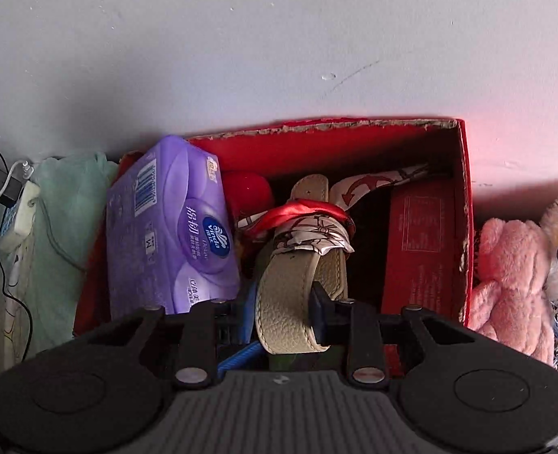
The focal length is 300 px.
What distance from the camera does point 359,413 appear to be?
0.05 m

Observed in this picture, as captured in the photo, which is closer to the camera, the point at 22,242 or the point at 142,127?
the point at 142,127

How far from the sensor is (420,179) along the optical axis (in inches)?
6.68

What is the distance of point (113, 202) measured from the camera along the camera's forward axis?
8.46 inches

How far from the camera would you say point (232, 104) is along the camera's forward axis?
7.08 inches

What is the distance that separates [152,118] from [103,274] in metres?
0.14

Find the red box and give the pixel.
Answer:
[460,194]

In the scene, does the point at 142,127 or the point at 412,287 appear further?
the point at 142,127

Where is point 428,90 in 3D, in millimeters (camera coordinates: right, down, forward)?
(73, -66, 124)

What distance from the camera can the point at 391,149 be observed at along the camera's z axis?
0.552 ft

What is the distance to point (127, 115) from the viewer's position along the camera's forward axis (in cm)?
21.9

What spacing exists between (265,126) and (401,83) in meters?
0.10

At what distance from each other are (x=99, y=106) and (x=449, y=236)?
0.909ft

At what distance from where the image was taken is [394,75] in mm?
123

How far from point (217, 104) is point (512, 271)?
0.22 meters

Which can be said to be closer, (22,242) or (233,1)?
(233,1)

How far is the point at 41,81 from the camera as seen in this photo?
0.19m

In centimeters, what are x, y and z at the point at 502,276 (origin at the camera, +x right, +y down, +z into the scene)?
(14.7, 3.4, 15.9)

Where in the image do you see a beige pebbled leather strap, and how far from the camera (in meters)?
(298, 298), 0.130 meters
